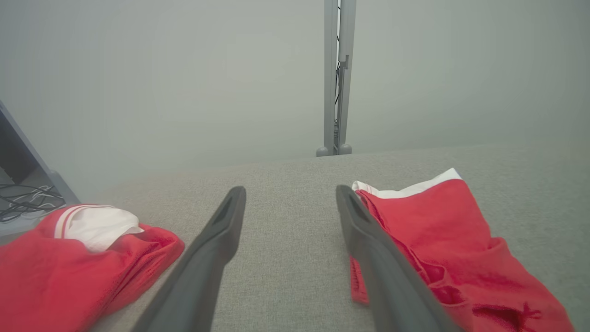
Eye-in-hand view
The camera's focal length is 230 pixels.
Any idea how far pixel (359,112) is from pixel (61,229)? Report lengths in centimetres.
approx. 68.3cm
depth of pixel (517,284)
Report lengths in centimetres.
approx. 17.0cm
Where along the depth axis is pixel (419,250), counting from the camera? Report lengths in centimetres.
approx. 19.0cm
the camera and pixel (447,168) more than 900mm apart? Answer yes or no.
no
